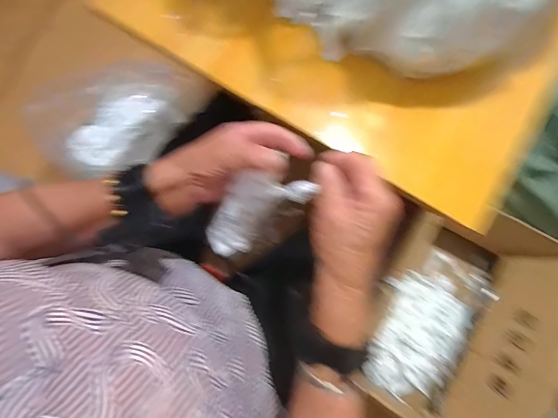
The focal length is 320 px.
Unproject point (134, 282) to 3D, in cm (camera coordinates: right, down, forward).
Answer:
(-14.2, 7.2, 30.1)

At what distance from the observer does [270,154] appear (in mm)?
295

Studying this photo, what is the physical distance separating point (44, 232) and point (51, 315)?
109 mm

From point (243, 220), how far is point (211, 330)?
4.75 inches

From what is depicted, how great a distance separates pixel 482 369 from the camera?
0.69m

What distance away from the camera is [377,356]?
78.0 centimetres

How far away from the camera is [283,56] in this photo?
1.388 ft

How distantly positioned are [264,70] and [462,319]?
74.6 centimetres

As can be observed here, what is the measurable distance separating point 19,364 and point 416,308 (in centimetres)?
76.3

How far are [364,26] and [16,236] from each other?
432 millimetres

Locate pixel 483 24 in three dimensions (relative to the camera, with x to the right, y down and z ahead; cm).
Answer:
(20.6, -18.7, 33.5)

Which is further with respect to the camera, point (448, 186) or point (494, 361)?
point (494, 361)

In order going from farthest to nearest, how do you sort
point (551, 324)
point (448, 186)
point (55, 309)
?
point (551, 324), point (448, 186), point (55, 309)

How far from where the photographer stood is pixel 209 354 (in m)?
0.29

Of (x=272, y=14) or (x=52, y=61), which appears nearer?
(x=272, y=14)

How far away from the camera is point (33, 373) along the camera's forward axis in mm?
187

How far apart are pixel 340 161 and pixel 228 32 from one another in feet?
0.87

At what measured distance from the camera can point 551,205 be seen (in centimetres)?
65.0

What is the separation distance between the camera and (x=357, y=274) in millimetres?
263

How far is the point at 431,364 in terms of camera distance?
2.573 ft

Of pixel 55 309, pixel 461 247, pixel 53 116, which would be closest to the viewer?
pixel 55 309

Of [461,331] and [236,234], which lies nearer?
[236,234]

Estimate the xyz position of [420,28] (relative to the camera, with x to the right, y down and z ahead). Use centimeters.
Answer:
(14.9, -19.3, 34.7)
